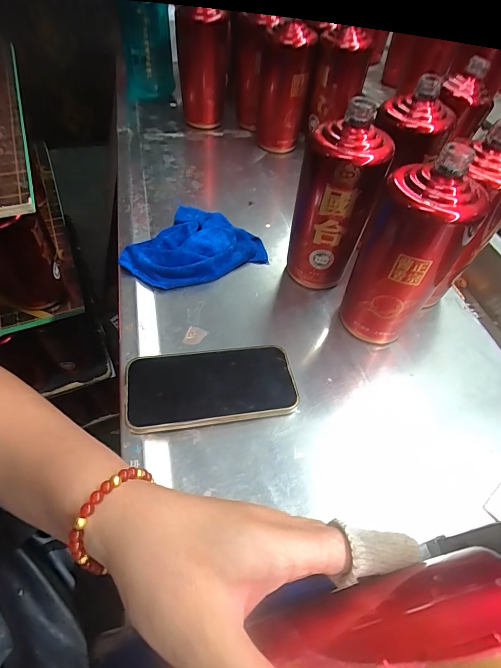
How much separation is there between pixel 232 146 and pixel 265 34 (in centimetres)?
16.1

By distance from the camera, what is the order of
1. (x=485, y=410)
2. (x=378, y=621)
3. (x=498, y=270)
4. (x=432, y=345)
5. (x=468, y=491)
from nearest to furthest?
(x=378, y=621)
(x=468, y=491)
(x=485, y=410)
(x=432, y=345)
(x=498, y=270)

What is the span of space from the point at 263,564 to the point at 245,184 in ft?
1.747

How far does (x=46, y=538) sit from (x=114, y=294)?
1.069 meters

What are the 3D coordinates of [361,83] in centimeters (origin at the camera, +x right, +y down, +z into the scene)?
(16.6, -37.7, 54.1)

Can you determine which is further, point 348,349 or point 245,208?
point 245,208

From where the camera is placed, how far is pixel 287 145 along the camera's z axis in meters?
0.610

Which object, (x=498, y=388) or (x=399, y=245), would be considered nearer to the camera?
(x=399, y=245)

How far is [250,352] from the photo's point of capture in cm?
37.3

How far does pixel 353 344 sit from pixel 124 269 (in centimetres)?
28.3

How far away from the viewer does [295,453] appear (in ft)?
1.053

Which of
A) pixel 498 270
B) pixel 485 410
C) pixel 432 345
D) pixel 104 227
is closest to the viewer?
pixel 485 410

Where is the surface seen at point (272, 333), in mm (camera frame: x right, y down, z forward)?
(24, -1, 406)

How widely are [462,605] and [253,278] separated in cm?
36.0

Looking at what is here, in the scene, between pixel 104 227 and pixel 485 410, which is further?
pixel 104 227

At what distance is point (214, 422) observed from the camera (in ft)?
1.074

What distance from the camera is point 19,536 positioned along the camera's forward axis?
0.298 metres

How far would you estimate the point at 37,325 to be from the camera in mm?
586

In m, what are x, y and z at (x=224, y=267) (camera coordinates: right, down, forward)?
(-0.032, -0.084, 0.453)

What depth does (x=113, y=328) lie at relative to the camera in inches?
48.17

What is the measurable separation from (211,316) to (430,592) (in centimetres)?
31.2

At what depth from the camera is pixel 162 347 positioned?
38.8cm

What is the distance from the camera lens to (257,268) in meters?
0.466
